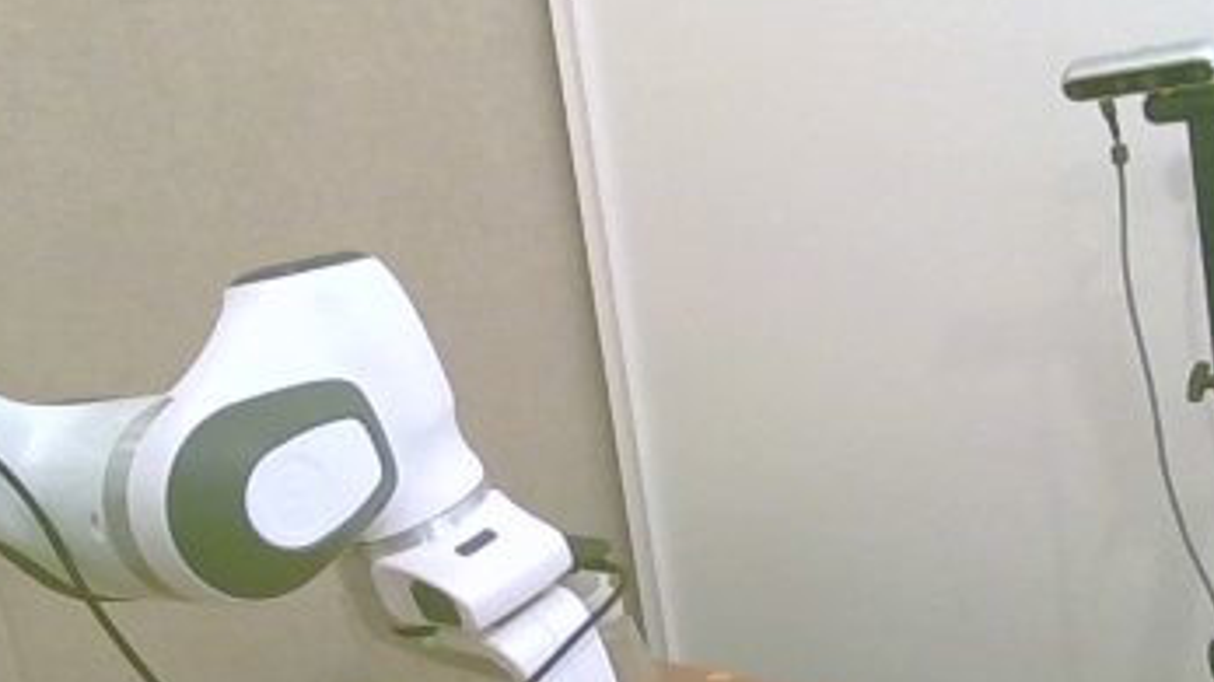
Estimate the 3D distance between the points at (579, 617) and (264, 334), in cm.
19.2
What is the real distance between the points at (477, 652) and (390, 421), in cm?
12.5
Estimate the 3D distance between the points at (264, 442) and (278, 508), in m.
0.029
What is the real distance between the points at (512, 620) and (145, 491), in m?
0.171
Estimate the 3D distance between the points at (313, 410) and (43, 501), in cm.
13.7
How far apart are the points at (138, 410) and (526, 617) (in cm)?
19.4
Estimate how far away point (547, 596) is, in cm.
65.7
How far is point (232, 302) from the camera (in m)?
0.621
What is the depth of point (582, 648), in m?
0.654
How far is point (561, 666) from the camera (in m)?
0.646
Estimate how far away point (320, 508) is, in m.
0.590
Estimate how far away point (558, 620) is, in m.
0.650
